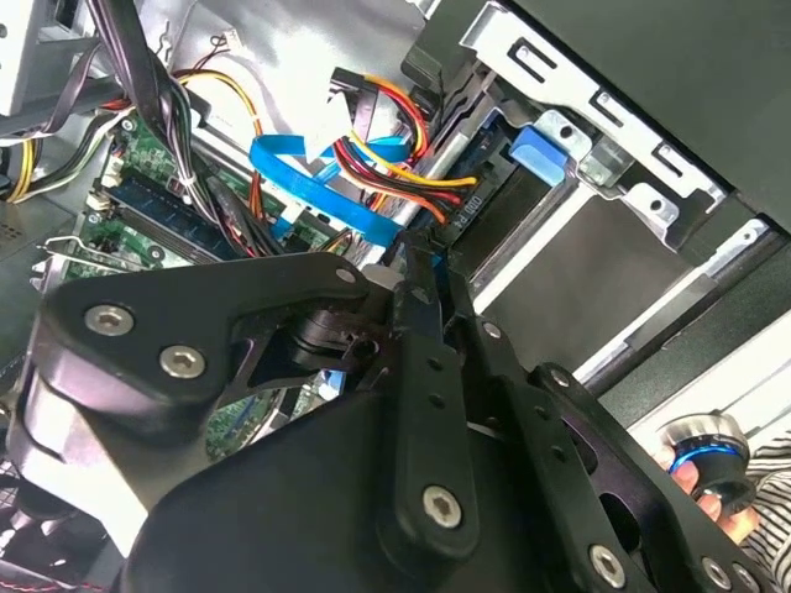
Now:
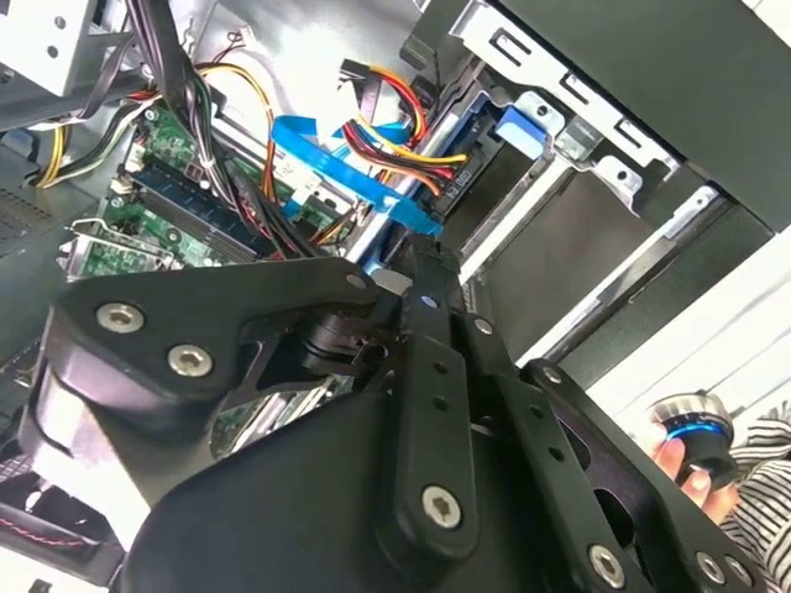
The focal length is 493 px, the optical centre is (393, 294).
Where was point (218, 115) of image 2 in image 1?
[201, 125]
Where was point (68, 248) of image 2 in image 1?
[42, 268]
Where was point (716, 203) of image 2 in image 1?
[766, 238]
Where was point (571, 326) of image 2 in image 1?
[595, 371]
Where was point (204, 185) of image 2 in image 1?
[187, 201]
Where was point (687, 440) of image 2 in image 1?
[701, 463]
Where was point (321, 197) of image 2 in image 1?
[314, 212]
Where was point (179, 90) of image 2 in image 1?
[153, 102]
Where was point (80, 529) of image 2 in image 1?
[56, 572]
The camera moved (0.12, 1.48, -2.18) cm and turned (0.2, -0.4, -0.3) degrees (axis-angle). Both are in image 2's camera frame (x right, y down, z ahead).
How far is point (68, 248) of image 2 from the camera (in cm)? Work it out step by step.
In image 1: (42, 268)
Lens distortion: small
With the camera's turn undone = (42, 268) rotated by (-0.2, 0.4, 0.3) degrees = (47, 268)
Shift in x = 47 − 68 = -21 px
Pixels from centre = 47 − 393 = -346 px
Depth = (focal length × move right − pixels from centre × move ahead) / shift = (493 × 0.12 − (-346) × (-2.18)) / (-21) = (59.16 − 754.28) / (-21) = -695.12 / (-21) = 33.1 cm
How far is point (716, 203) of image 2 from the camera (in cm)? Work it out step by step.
In image 1: (766, 238)
Lens distortion: small
With the camera's turn undone = (766, 238) rotated by (-0.2, 0.4, 0.3) degrees = (772, 241)
Shift in x = 772 − 716 = 56 px
Pixels from centre = 772 − 393 = 379 px
Depth = (focal length × move right − pixels from centre × move ahead) / shift = (493 × 0.12 − 379 × (-2.18)) / 56 = (59.16 − (-826.22)) / 56 = 885.38 / 56 = 15.8 cm
